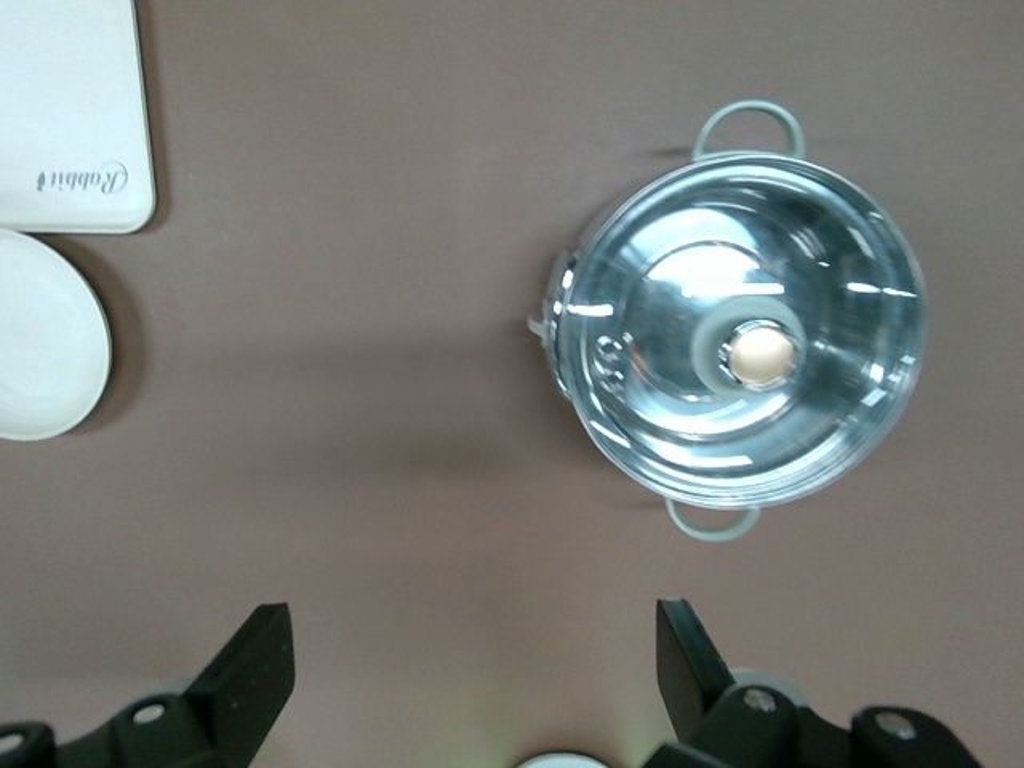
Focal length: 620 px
how wide the pot is?

approx. 9.8 inches

How much distance separates the camera from the pot?

approx. 14.7 inches

